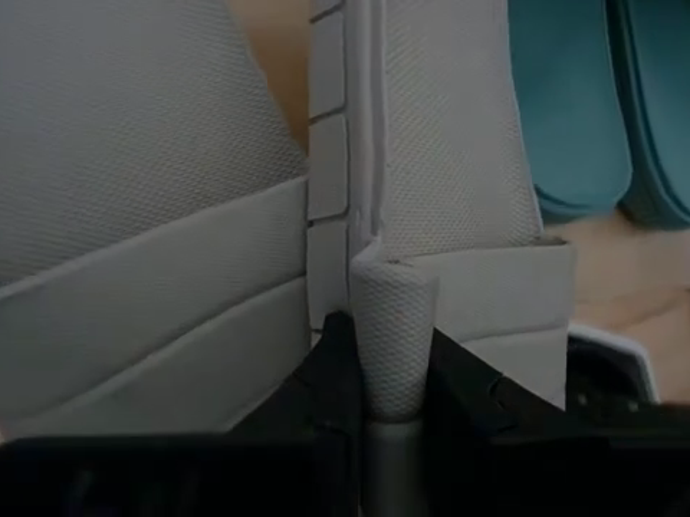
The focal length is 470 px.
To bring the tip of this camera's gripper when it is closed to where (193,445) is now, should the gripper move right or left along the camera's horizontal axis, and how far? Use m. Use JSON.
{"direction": "left", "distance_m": 0.020}

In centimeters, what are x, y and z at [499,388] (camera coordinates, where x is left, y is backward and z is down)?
(-2.3, -7.1, 2.0)

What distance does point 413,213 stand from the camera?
118 millimetres

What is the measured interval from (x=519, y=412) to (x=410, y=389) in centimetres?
2.1

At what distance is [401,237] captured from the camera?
0.115m

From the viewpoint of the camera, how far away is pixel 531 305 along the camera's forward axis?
5.50 inches

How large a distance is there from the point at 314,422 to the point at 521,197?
0.353ft

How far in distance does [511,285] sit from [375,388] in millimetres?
71

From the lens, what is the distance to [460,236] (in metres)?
0.127

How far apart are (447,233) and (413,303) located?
0.165 ft

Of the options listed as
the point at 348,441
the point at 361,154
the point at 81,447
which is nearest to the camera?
the point at 81,447

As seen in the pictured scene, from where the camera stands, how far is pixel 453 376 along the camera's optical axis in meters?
0.075

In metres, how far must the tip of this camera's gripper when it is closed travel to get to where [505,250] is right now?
0.050

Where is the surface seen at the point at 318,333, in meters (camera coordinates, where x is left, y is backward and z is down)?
(0.006, -0.112, 0.018)

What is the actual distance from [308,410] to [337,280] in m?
0.046

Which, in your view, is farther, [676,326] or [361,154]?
[676,326]

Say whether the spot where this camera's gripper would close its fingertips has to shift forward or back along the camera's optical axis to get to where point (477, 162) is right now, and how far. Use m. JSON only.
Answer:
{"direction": "forward", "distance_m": 0.024}

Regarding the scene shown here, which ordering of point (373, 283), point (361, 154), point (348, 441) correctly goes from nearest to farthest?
point (348, 441) < point (373, 283) < point (361, 154)

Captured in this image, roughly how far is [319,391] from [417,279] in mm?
25

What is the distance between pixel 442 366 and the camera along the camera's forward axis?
0.079m

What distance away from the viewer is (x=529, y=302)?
0.140 metres

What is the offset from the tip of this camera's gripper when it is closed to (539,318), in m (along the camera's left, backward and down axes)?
(-0.051, -0.033, -0.002)

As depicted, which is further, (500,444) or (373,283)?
(373,283)

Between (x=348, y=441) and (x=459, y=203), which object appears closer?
(x=348, y=441)

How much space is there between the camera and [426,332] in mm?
81

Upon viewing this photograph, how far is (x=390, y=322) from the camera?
0.079 m

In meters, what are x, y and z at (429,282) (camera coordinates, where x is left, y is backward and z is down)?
(-0.014, -0.080, 0.004)
